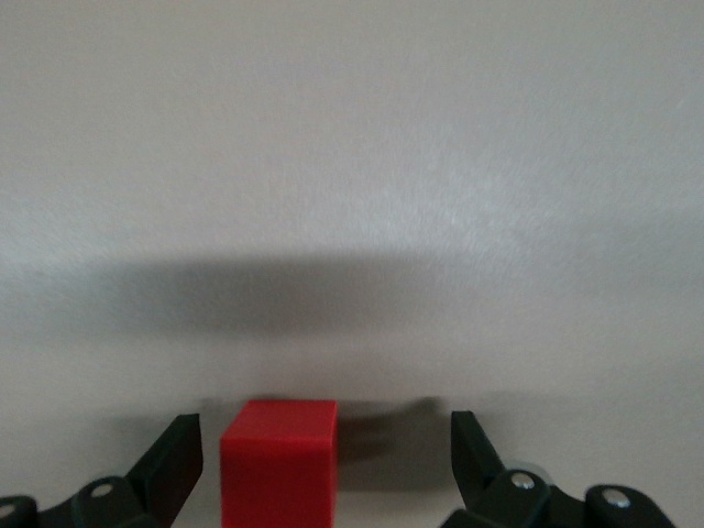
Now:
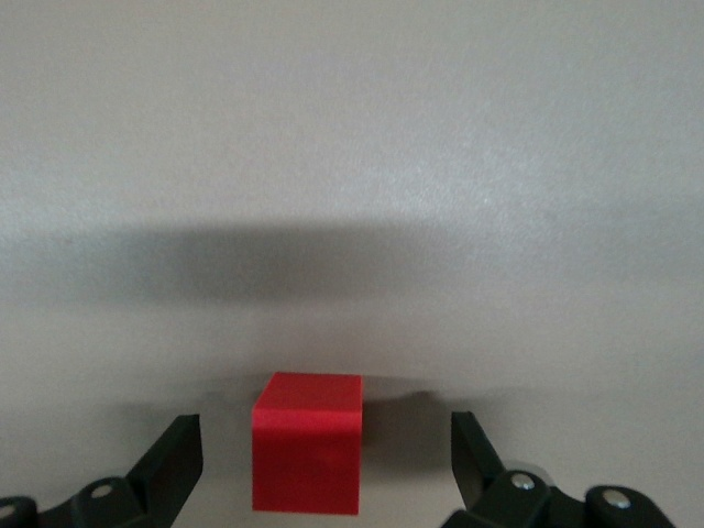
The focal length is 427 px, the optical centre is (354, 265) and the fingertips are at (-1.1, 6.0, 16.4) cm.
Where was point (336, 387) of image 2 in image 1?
[308, 413]
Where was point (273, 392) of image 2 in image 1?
[244, 418]
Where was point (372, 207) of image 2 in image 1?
[342, 232]
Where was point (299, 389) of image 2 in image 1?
[274, 414]
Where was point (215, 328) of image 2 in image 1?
[206, 357]
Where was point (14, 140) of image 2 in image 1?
out of view
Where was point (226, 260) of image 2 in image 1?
[211, 292]
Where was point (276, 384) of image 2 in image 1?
[248, 411]
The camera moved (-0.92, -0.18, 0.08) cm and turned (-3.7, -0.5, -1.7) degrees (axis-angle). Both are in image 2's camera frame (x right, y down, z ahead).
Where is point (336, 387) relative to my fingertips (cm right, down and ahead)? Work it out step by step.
In image 1: (308, 413)
Lens distortion: small
Corrected for the turn = (308, 413) rotated by (3.7, 0.5, 1.7) degrees = (309, 381)
Shift in x = 309 - 336 = -27 px
Pixels from centre = 309 - 354 = -45 px
Depth = (focal length × move right - pixels from centre × move ahead) / shift = (427 × (-0.92) - (-45) × 0.08) / (-27) = (-392.84 - (-3.6)) / (-27) = -389.24 / (-27) = 14.4 cm
Right of the camera = (x - centre x) × depth / focal length = (336 - 354) × 14.4 / 427 = -0.6 cm
Down from the camera = (y - centre y) × depth / focal length = (387 - 265) × 14.4 / 427 = 4.1 cm
Offset = (right, down, depth) - fingertips = (-0.6, 4.1, 14.4) - (-1.1, 6.0, 16.4) = (0.5, -1.9, -2.0) cm
Would closing now pinch that exact spot? no
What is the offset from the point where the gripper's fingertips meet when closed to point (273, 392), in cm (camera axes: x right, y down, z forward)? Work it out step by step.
In image 1: (244, 418)
Lens distortion: small
Corrected for the turn = (244, 418) rotated by (3.7, 0.5, 1.7) degrees = (246, 384)
Shift in x = 246 - 273 = -27 px
Pixels from centre = 246 - 354 = -108 px
Depth = (focal length × move right - pixels from centre × move ahead) / shift = (427 × (-0.92) - (-108) × 0.08) / (-27) = (-392.84 - (-8.64)) / (-27) = -384.2 / (-27) = 14.2 cm
Right of the camera = (x - centre x) × depth / focal length = (273 - 354) × 14.2 / 427 = -2.7 cm
Down from the camera = (y - centre y) × depth / focal length = (392 - 265) × 14.2 / 427 = 4.2 cm
Offset = (right, down, depth) - fingertips = (-2.7, 4.2, 14.2) - (-1.1, 6.0, 16.4) = (-1.6, -1.8, -2.2) cm
Would closing now pinch that exact spot? no
